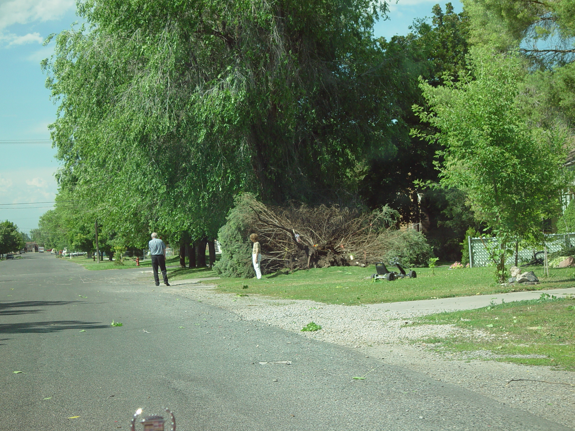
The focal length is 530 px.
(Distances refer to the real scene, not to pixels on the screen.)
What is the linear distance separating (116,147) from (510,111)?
48.8 ft

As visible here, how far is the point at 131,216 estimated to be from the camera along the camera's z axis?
2605 centimetres

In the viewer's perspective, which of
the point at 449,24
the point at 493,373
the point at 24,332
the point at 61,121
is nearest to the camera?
the point at 493,373

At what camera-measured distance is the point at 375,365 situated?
6.27 meters

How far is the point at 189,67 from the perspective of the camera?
66.5ft

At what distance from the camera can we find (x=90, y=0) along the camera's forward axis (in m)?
23.0

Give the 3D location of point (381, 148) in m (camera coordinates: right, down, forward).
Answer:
(4.22, -3.04, 23.93)

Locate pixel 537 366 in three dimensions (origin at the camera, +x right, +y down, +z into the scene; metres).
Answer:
(2.72, 1.65, 5.79)

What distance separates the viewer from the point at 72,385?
5.64m

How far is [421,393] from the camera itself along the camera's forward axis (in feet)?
16.5

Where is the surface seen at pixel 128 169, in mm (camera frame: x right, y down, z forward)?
(-6368, -1846, 21143)

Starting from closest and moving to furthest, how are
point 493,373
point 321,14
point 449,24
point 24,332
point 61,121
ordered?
point 493,373 < point 24,332 < point 321,14 < point 61,121 < point 449,24

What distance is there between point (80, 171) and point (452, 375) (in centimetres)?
2655

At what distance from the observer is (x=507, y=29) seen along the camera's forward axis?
20.4 metres

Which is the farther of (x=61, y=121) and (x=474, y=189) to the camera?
(x=61, y=121)

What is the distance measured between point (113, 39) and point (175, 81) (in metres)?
4.11

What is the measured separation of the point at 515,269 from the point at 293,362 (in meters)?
8.38

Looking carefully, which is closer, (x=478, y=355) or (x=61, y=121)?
(x=478, y=355)

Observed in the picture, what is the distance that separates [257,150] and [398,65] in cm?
741

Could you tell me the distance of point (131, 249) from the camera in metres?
70.4

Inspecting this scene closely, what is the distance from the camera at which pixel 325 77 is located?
72.0 feet

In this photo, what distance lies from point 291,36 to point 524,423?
64.3 ft

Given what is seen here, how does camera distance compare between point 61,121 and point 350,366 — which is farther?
point 61,121
